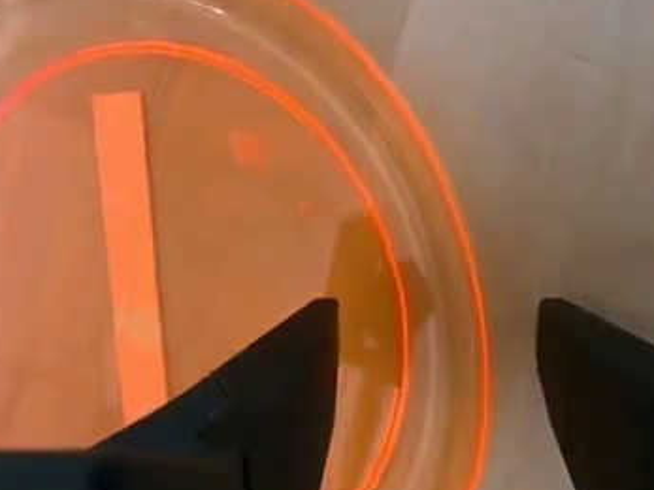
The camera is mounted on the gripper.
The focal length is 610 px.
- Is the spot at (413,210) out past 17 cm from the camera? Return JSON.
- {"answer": false}
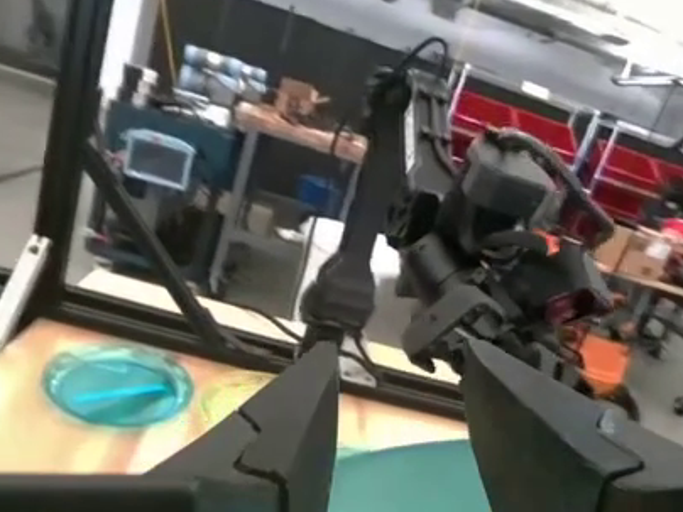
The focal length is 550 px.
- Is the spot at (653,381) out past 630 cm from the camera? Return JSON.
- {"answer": false}
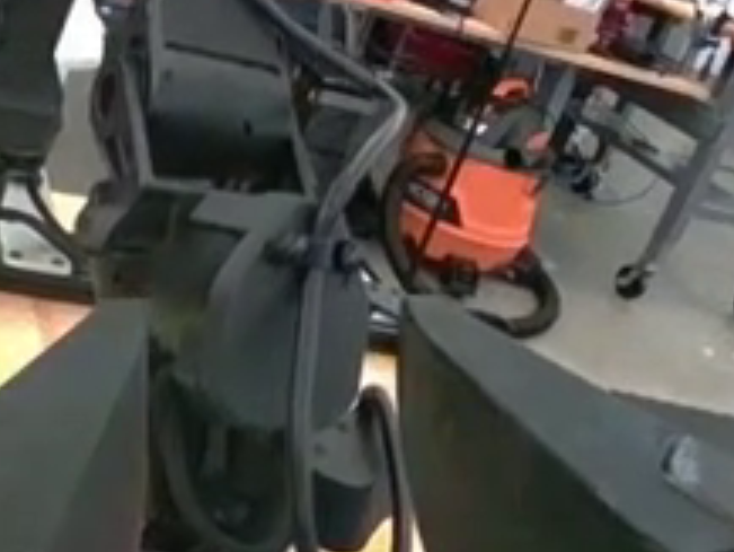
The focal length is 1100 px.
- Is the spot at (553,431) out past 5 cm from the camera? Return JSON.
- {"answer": true}
